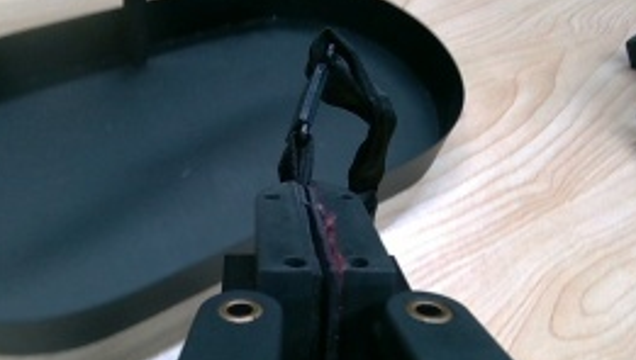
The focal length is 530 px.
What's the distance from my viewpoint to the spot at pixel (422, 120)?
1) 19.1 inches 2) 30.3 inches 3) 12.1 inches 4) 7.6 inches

3) 12.1 inches

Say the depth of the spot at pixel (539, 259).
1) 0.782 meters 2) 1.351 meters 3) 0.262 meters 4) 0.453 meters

3) 0.262 meters

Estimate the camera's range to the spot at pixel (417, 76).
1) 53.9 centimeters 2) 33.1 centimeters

2) 33.1 centimeters

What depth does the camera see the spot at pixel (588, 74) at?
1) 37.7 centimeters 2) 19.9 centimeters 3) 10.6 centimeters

1) 37.7 centimeters

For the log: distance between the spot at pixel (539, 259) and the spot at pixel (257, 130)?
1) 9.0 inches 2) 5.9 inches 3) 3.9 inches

2) 5.9 inches

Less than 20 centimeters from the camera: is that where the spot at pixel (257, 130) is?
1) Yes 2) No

2) No

